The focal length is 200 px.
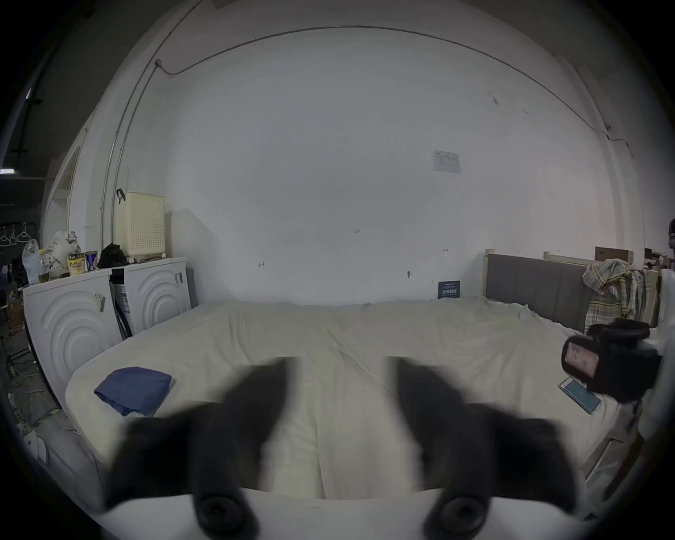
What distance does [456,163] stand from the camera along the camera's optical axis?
1142 mm

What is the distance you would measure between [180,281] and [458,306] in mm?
1799

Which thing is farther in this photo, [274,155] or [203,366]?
[274,155]

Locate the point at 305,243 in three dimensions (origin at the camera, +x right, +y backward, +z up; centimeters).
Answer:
(-20.7, -126.3, 17.5)

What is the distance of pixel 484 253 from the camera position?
120.6 cm

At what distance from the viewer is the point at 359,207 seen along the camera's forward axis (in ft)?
4.004

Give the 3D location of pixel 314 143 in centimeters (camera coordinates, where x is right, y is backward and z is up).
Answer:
(-16.1, -117.5, 85.4)

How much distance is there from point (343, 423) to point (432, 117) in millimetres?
1777

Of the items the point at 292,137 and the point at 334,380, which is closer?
the point at 334,380

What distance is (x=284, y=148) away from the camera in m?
1.184

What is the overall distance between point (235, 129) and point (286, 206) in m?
0.811

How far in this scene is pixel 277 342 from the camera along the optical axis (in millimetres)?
715

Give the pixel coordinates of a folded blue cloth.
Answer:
(133, 389)

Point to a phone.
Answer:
(580, 394)

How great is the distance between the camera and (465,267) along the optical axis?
123.1cm

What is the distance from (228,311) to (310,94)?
5.301 ft

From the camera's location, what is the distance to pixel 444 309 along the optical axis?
1.000 metres

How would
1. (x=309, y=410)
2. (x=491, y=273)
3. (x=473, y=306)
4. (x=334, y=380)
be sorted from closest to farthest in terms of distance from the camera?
(x=309, y=410) < (x=334, y=380) < (x=473, y=306) < (x=491, y=273)

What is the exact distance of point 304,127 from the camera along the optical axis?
1.158 m
